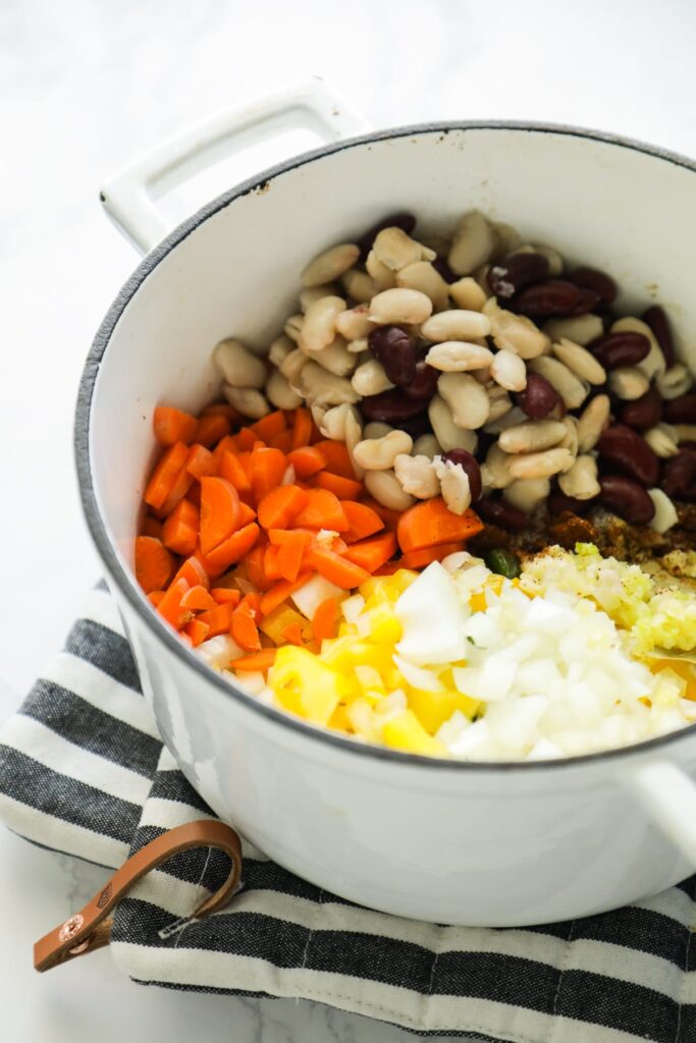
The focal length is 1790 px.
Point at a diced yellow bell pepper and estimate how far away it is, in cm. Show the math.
Pixel: (410, 735)
Opposite edges: (384, 724), (445, 753)
Size in the image = sqrt((445 - 384)**2 + (753 - 724)**2) = 68 px
Physical size ~ 1.8 cm
Depth = focal length * physical size / size in the image = 1790 * 1.8 / 68 = 47.4 cm
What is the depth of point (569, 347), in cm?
56.3
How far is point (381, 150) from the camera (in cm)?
53.9
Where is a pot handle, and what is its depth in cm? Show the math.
Pixel: (217, 147)
Opposite edges: (106, 208), (336, 95)
Size in the image = sqrt((336 - 106)**2 + (208 - 95)**2) = 256 px
Physical size ~ 7.6 cm
Depth = focal length * physical size / size in the image = 1790 * 7.6 / 256 = 53.1 cm
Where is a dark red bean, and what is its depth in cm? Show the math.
Pixel: (547, 298)
Opposite edges: (513, 305), (579, 293)
Size in the image = sqrt((579 - 513)**2 + (305 - 293)**2) = 67 px
Physical size ~ 2.1 cm
Depth = focal length * physical size / size in the image = 1790 * 2.1 / 67 = 56.1 cm
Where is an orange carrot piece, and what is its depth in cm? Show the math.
Pixel: (434, 526)
Opposite edges: (396, 530), (480, 520)
Size in the image = sqrt((480 - 396)**2 + (530 - 520)**2) = 85 px
Physical size ~ 2.5 cm
Depth = focal length * physical size / size in the image = 1790 * 2.5 / 85 = 52.6 cm
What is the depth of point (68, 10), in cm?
71.1
